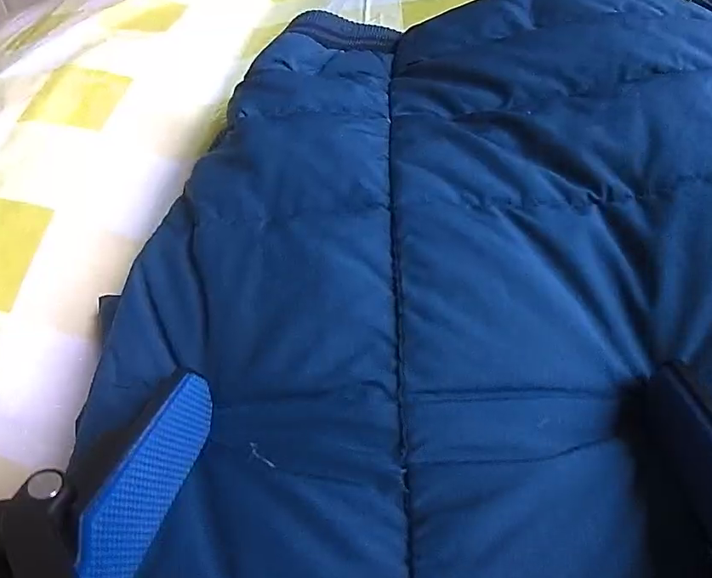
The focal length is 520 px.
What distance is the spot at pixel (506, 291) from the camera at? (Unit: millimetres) About 124 mm.
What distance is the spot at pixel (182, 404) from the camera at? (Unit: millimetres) About 109 mm.
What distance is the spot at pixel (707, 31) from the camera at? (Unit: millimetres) About 152 mm.
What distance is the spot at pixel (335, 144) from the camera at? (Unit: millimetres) About 168 mm.
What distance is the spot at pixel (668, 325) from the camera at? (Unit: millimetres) About 112 mm.
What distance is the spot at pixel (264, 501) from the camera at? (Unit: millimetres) About 109 mm.
